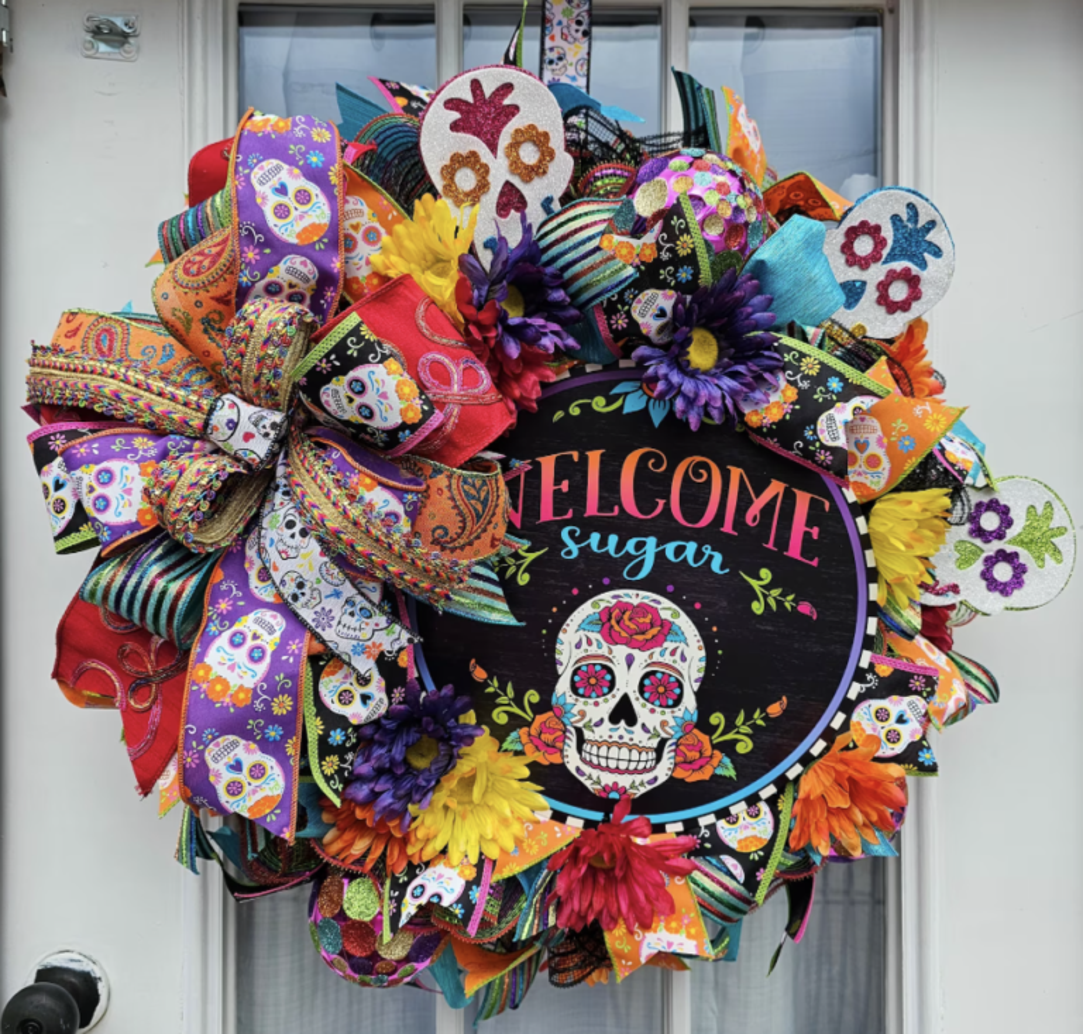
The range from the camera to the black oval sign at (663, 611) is 80.8 cm.
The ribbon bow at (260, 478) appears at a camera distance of 76.9 cm.
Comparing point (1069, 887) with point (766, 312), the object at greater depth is point (1069, 887).
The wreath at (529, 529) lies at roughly 80.4 cm from the camera.
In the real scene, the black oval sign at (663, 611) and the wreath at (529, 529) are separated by 10.5 cm, point to point.
